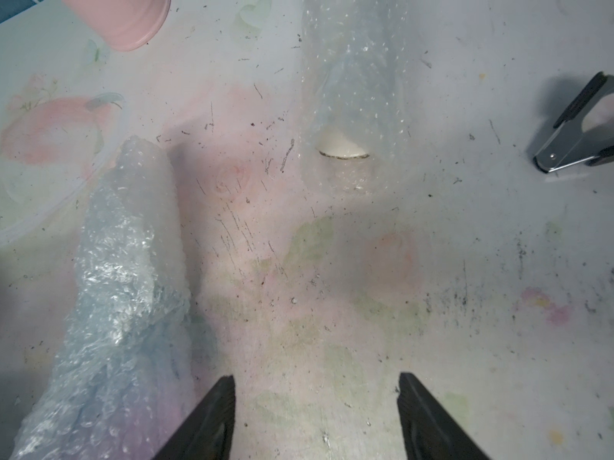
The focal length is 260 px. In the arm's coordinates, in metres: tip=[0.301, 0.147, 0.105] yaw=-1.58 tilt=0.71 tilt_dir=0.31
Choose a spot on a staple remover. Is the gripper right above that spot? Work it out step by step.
Staple remover: at (601, 127)
Going straight down, the gripper lands at: (345, 341)
Gap right in the image ≈ 0.172 m
Gap up in the image ≈ 0.135 m
Image right, in the arm's axes = (cos(yaw), sin(yaw)) = (cos(-1.58), sin(-1.58)) = (-0.009, -1.000)
Image up, in the arm's axes = (-sin(yaw), cos(yaw)) = (1.000, -0.009)
Move = gap right × image right + gap up × image up = 0.172 × (-0.009, -1.000) + 0.135 × (1.000, -0.009) = (0.133, -0.173) m
New position = tip + move = (0.301, 0.147) + (0.133, -0.173) = (0.434, -0.026) m
Length of the move = √(0.133² + (-0.173)²) = 0.218 m
Lined up (within 0.02 m)? 0.218 ≥ 0.02, so no
